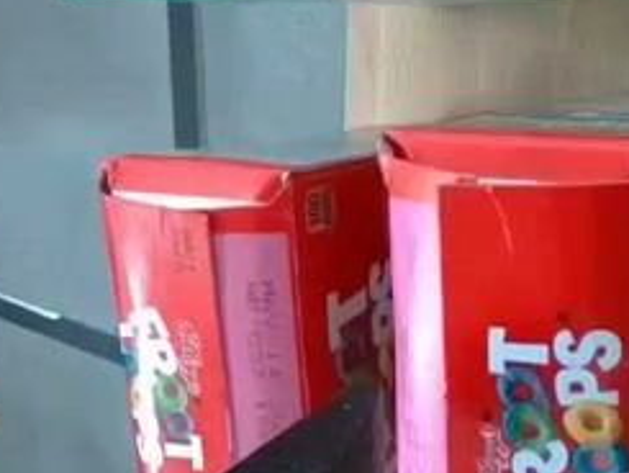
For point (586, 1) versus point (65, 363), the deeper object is point (65, 363).
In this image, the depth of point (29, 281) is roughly 223 cm.
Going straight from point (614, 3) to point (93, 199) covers 186 cm.
